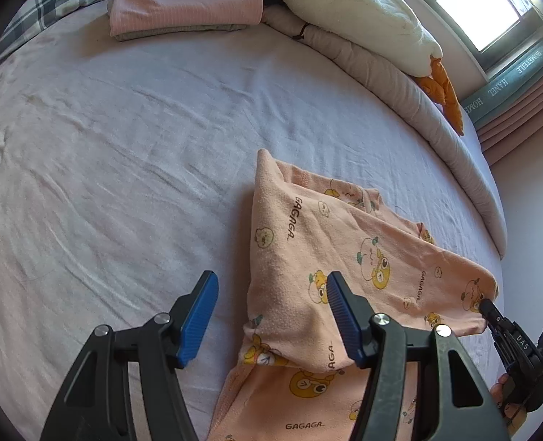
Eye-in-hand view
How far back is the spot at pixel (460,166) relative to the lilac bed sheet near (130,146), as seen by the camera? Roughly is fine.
Roughly 27 centimetres
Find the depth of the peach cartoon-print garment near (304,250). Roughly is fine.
Roughly 15 centimetres
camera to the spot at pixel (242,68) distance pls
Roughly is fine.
Roughly 24 centimetres
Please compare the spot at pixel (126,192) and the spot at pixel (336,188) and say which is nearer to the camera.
The spot at pixel (126,192)
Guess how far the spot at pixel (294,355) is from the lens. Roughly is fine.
Roughly 11 centimetres
